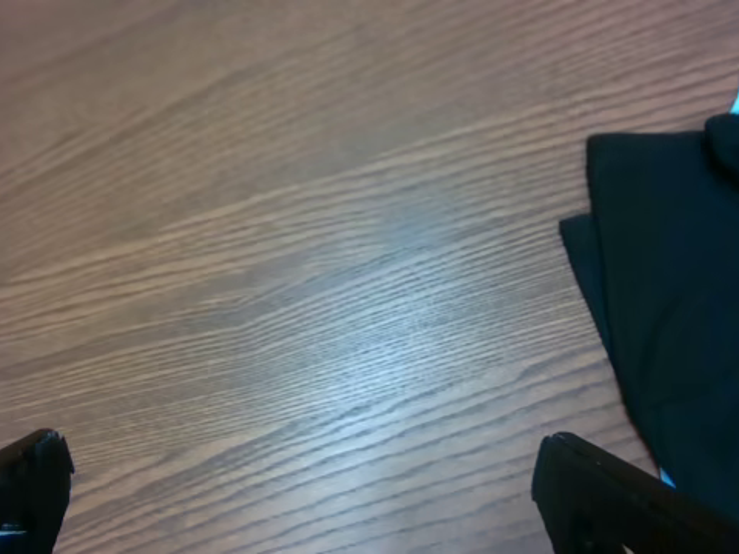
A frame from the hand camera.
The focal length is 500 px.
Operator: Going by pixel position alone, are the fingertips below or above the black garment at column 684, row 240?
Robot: below
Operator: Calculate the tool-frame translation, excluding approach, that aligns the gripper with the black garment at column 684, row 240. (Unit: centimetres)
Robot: right by 21.9 cm, down by 2.9 cm
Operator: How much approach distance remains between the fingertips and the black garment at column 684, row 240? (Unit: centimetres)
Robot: approx. 19.7 cm
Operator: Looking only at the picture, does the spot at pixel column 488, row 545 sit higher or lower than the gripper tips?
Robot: lower
